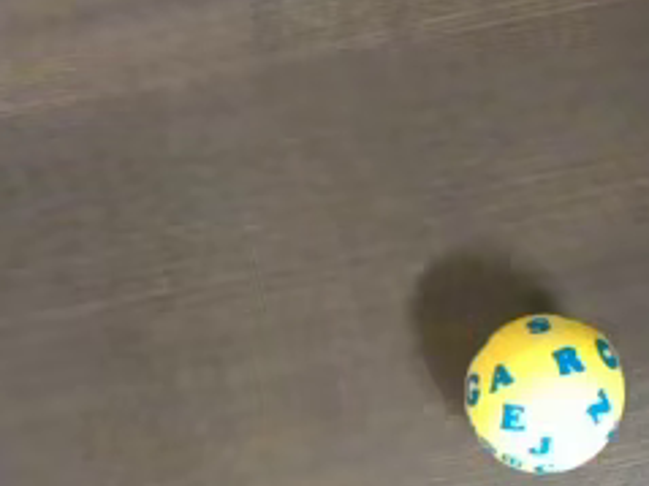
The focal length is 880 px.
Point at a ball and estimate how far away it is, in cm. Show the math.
Position in the image: (547, 367)
Edge pixels: (465, 395), (623, 395)
Apparent size = 623 - 465 = 158 px
Actual size ~ 6.3 cm
Distance = focal length * actual size / apparent size = 880 * 6.3 / 158 = 35.1 cm
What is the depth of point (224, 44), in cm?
40.7
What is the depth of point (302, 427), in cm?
40.3
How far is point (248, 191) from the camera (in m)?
0.405
